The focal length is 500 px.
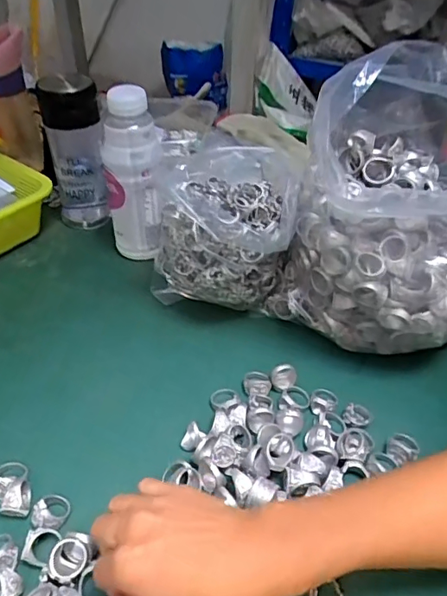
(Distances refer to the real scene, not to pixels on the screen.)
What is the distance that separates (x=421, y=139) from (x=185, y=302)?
1.014ft

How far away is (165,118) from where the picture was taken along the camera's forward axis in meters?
0.830

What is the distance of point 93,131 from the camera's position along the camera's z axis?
1.987ft

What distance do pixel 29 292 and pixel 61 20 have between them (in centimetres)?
55.6

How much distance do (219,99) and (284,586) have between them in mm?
2123

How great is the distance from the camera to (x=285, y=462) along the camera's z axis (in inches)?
15.92

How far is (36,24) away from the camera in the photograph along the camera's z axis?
2147mm

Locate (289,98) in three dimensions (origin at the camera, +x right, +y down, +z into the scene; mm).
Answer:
(239, -726, 1810)

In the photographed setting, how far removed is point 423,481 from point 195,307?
0.301 metres

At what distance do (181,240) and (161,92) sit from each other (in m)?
2.177

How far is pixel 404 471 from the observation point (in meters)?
0.317

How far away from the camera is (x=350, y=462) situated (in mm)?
401

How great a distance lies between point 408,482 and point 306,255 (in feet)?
0.723

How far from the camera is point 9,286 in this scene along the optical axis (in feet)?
1.892

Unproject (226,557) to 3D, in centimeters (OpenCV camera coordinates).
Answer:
(0.2, 13.7, 26.6)

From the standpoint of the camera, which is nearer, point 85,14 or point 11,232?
point 11,232

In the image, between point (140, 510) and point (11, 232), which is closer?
point (140, 510)

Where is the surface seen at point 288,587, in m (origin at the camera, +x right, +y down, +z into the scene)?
(0.033, 0.149, 0.261)

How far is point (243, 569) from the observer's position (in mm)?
263

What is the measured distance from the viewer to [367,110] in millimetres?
461

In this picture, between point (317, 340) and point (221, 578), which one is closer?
point (221, 578)

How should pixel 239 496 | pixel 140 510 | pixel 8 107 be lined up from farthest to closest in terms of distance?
pixel 8 107 > pixel 239 496 > pixel 140 510

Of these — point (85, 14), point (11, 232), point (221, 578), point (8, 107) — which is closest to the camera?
point (221, 578)
